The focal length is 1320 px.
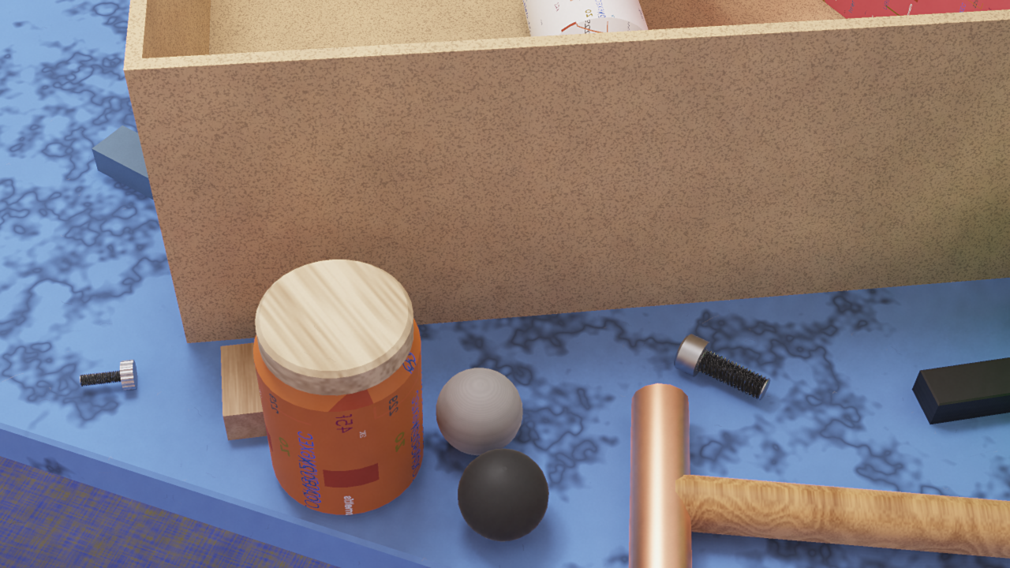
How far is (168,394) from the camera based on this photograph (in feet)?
2.063

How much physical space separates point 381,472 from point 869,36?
0.919 ft

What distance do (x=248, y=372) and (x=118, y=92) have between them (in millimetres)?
248

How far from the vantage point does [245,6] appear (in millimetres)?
832

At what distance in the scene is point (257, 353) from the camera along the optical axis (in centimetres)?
54.1

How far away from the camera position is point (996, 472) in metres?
0.613

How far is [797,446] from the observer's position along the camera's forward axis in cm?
61.9

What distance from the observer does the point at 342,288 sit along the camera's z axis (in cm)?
54.2

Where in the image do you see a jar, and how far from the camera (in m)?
(340, 385), 0.516 m

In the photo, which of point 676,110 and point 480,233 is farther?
point 480,233

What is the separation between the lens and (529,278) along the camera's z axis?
648mm

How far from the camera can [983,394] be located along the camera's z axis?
0.622 m

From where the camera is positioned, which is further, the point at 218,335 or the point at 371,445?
the point at 218,335

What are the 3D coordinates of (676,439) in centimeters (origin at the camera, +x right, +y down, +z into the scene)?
(7.7, 6.9, 58.9)

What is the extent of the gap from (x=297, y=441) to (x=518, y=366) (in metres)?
0.140

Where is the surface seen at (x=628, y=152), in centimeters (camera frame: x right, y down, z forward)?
(5.6, -5.9, 59.4)

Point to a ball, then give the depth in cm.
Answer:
[503, 495], 55.3 cm

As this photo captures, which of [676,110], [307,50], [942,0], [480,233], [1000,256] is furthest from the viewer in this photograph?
[942,0]

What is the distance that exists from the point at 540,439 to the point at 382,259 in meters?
0.113
